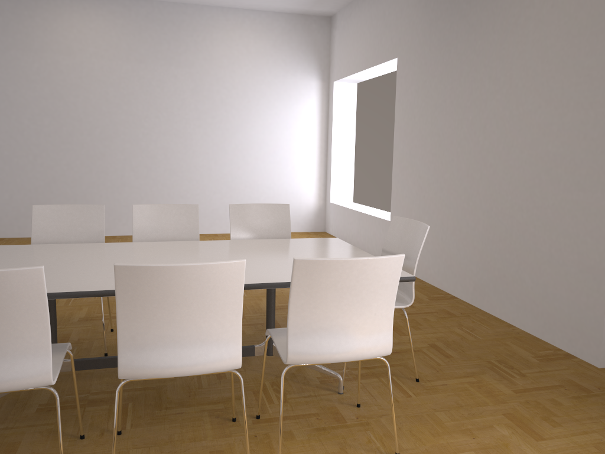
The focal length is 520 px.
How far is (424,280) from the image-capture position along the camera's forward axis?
18.3 feet

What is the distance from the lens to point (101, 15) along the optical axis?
24.8 feet

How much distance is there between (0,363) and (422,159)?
4546mm

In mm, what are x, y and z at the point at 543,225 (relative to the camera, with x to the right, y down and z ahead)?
(1767, 70, 3835)

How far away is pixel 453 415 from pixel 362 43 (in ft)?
18.4

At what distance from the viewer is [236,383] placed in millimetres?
3027

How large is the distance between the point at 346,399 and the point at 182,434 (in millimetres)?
894

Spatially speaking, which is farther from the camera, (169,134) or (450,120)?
(169,134)

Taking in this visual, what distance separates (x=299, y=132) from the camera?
28.0 feet

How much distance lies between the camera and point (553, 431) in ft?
8.46

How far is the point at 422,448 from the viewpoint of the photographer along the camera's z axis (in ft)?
7.88

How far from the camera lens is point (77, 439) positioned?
2409 millimetres

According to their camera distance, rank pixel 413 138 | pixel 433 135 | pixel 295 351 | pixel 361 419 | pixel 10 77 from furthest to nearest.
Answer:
pixel 10 77, pixel 413 138, pixel 433 135, pixel 361 419, pixel 295 351

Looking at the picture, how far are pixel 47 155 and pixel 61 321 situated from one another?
4.36 meters

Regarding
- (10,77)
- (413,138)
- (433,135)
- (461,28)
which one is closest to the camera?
(461,28)

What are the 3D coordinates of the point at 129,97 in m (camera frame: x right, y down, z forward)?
(-2.58, -1.77, 7.79)

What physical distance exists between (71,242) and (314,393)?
2.01 m

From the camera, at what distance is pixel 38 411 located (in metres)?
2.65

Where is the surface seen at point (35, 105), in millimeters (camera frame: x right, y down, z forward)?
(-3819, -1577, 7482)

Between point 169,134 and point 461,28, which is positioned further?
point 169,134

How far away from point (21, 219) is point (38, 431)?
596cm

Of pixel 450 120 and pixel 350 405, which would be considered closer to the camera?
pixel 350 405

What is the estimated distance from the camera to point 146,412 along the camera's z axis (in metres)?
2.67
